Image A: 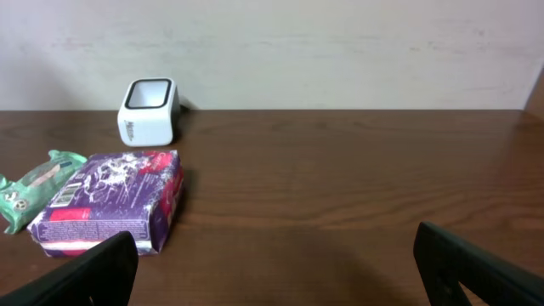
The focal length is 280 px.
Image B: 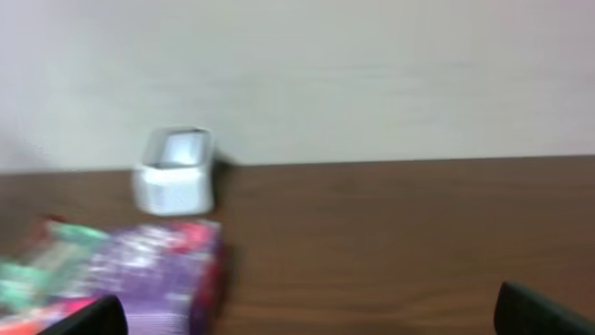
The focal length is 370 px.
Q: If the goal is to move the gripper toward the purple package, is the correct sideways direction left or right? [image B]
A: Left.
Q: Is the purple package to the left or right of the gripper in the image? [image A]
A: Left.
